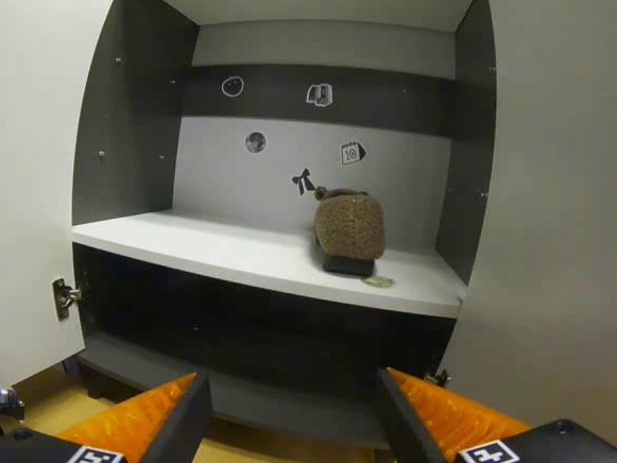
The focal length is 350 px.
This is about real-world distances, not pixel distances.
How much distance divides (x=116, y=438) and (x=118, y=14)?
548mm

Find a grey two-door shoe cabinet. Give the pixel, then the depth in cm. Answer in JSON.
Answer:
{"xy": [288, 155], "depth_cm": 57.4}

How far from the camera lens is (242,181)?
59.7 centimetres

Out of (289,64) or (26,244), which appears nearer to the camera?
(26,244)

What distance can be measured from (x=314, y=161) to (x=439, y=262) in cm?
28.0

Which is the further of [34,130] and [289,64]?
[289,64]

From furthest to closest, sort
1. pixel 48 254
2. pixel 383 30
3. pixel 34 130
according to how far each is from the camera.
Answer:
1. pixel 383 30
2. pixel 48 254
3. pixel 34 130

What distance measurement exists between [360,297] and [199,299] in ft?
1.449

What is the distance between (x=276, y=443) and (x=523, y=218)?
46.5 centimetres

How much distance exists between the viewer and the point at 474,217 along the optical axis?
361 mm

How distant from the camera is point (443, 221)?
1.691ft

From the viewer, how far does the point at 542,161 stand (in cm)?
18.6

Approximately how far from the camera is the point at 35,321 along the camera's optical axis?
11.84 inches

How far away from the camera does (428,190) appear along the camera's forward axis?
541 millimetres

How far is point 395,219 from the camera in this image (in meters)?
0.560

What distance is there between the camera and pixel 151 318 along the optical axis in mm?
528

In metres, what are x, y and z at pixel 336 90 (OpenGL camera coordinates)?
(0.051, 0.275, -0.538)

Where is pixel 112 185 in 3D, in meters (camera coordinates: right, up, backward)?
(-0.297, 0.080, -0.446)
